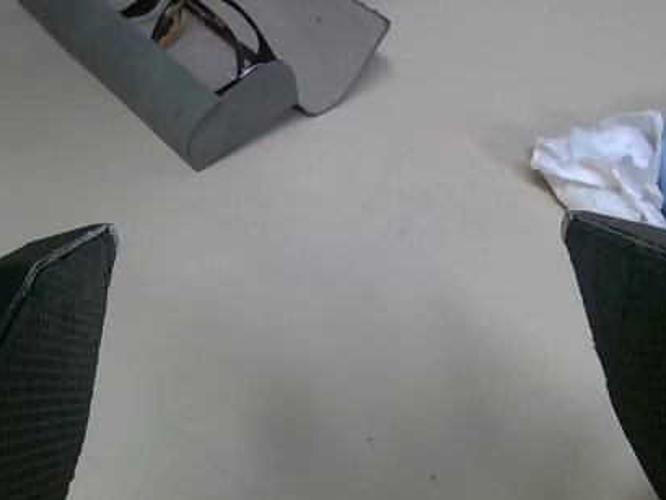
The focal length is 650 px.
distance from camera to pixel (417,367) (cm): 20.6
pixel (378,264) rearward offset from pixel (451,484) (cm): 5.3
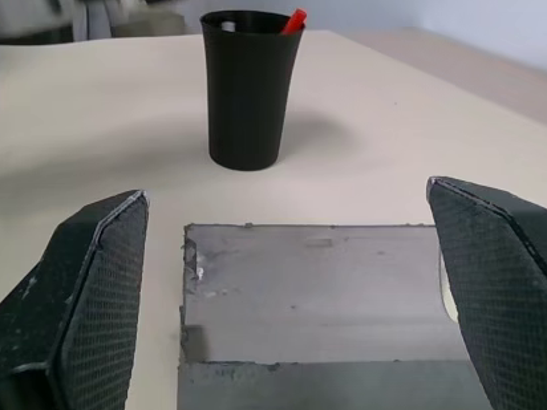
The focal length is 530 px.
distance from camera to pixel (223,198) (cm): 39.3
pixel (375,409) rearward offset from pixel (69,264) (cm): 15.0
